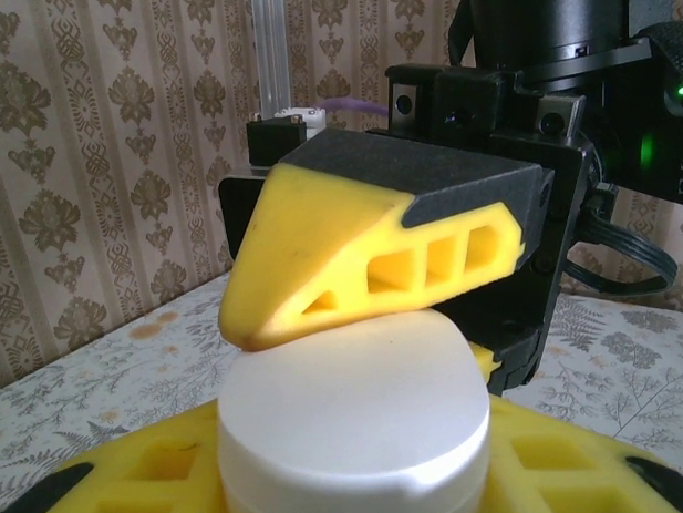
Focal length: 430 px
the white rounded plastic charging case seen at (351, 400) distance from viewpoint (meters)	0.059
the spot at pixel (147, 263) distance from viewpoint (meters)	0.634
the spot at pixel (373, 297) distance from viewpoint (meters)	0.078
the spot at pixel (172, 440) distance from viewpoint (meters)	0.069
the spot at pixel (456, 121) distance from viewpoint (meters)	0.119
